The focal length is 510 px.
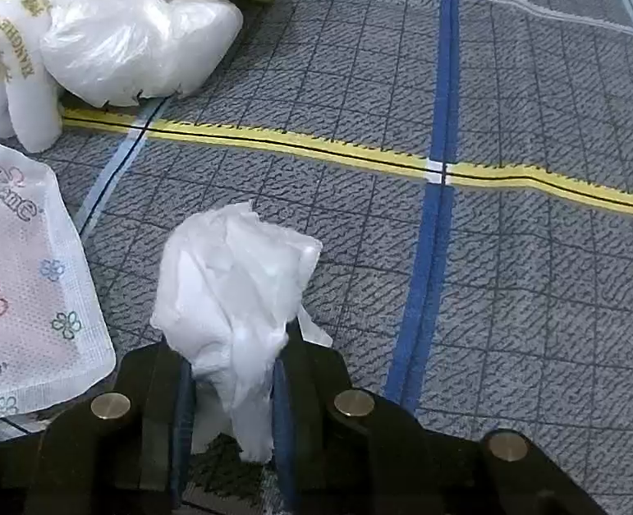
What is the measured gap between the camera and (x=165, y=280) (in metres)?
0.104

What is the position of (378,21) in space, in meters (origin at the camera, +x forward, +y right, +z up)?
(0.194, 0.029, 0.096)

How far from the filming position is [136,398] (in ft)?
0.260

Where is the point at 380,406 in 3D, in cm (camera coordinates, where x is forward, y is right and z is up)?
(8.1, 1.1, -2.5)

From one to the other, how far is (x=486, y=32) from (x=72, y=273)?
18.2 cm

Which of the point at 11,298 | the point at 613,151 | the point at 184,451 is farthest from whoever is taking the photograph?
the point at 613,151

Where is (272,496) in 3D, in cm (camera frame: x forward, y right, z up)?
(10.7, -0.8, -5.5)

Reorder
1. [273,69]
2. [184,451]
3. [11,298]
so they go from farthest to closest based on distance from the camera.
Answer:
[273,69]
[11,298]
[184,451]

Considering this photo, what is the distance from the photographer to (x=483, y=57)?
7.13 inches

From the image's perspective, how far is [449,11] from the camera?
19.7 centimetres

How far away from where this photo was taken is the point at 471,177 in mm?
152

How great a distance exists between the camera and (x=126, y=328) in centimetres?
12.9

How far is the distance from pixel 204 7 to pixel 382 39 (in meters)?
0.072

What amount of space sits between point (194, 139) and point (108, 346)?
0.077m

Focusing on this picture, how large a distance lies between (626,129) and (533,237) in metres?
0.070

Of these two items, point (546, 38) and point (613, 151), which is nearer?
point (613, 151)

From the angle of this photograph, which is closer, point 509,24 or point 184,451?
point 184,451

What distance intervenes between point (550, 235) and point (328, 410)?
9.4cm

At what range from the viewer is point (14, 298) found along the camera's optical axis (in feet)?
0.390

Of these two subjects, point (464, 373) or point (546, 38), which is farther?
point (546, 38)

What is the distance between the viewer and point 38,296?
0.123m

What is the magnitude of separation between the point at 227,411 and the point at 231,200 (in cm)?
7.0

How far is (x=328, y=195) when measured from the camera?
0.150 meters
